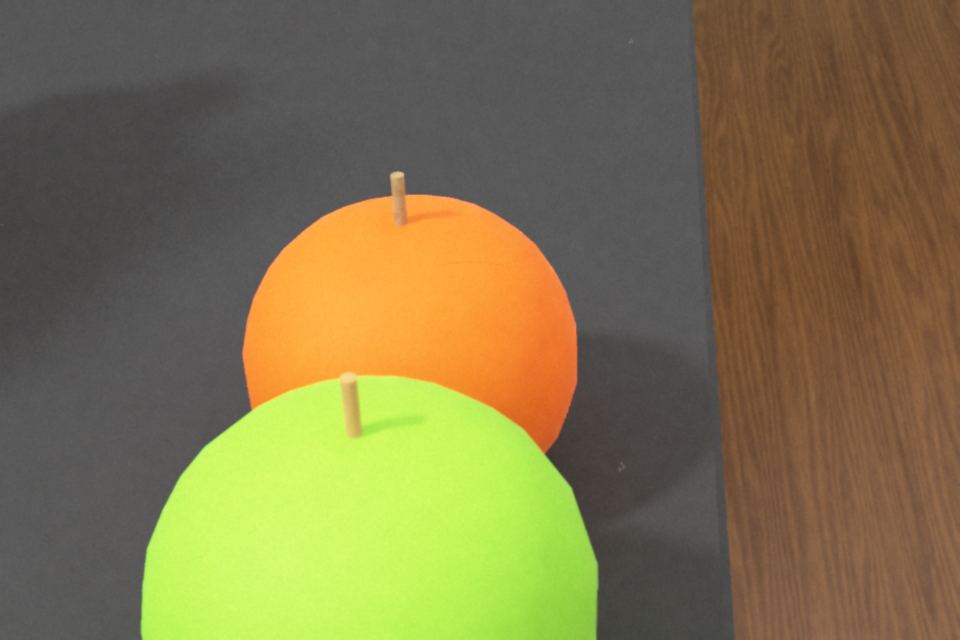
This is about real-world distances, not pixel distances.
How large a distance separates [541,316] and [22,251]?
0.591 ft

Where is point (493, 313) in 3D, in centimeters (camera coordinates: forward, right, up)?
(26.4, 0.2, 0.1)

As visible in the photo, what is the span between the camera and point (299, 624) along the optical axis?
0.198 m

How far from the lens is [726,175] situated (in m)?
2.009

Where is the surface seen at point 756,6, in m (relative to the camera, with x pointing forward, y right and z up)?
(2.501, 0.472, 0.535)

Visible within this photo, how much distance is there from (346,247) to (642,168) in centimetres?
16.5

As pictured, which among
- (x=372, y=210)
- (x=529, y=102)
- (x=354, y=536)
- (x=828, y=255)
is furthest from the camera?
(x=828, y=255)

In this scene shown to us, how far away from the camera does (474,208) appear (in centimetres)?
28.6

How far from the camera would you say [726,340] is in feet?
5.520

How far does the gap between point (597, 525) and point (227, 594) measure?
0.107m

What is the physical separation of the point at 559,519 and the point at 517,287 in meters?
0.064

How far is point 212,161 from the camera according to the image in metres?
0.430

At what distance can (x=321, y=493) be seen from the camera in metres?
0.205

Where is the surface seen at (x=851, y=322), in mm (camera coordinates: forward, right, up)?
(1703, 432, -3)

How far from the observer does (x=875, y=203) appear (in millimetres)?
1929

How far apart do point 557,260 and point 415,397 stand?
158mm

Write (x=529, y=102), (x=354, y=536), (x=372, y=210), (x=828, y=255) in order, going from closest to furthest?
(x=354, y=536), (x=372, y=210), (x=529, y=102), (x=828, y=255)

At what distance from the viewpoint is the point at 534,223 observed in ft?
1.289

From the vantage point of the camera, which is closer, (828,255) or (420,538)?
(420,538)

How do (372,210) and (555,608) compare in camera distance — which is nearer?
(555,608)

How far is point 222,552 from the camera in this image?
8.07 inches

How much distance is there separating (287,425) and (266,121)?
0.814 feet
